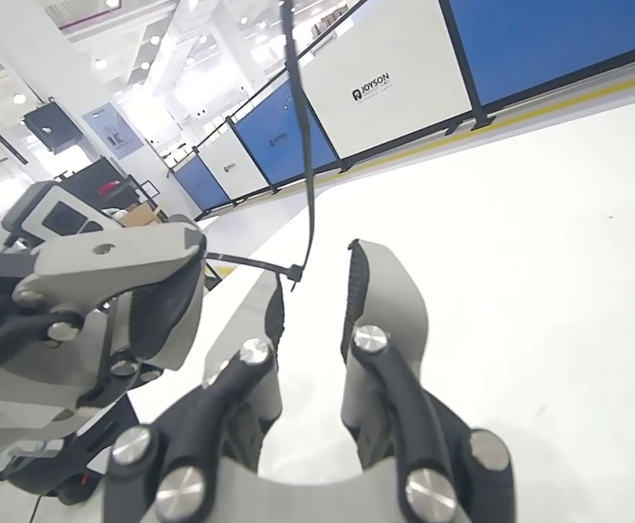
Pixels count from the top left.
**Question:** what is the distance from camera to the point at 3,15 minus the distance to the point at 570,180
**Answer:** 4.14 metres

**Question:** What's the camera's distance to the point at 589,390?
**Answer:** 0.17 metres

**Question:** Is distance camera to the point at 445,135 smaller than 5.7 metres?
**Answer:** Yes

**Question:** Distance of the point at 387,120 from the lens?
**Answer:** 2.74 metres

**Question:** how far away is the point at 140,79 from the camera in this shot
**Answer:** 6.45 metres

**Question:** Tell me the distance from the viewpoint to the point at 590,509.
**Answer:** 0.13 metres

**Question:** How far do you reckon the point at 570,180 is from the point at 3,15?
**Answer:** 6.93 metres

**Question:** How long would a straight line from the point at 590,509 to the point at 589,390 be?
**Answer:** 0.06 metres

